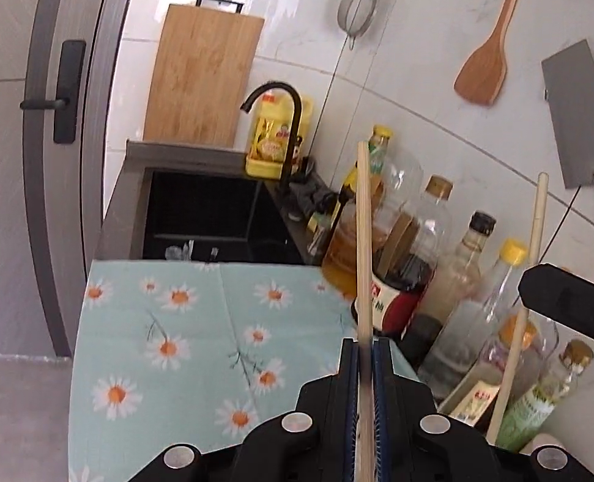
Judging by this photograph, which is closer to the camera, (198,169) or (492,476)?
(492,476)

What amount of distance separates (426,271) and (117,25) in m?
0.910

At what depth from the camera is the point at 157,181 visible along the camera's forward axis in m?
0.925

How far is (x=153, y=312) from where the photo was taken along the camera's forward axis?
0.505 meters

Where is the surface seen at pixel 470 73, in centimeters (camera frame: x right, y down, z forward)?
(25.8, -26.7, 50.4)

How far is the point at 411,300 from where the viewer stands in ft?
1.723

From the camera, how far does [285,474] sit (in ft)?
0.216

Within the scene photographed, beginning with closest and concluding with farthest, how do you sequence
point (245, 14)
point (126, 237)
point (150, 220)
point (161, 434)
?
point (161, 434)
point (126, 237)
point (150, 220)
point (245, 14)

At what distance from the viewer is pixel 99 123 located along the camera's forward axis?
88.8 cm

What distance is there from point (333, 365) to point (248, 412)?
0.146 metres

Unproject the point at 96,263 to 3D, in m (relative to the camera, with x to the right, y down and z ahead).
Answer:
(-0.331, 0.033, 0.557)

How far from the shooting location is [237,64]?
89.2 cm

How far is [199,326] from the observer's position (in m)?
0.505

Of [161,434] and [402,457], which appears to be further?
[161,434]

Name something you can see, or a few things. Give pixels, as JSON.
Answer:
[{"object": "wooden chopstick", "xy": [364, 238]}]

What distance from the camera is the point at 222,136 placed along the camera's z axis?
990mm

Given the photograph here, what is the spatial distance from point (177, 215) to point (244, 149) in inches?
10.22

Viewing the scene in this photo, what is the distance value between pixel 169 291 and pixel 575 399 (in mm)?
573
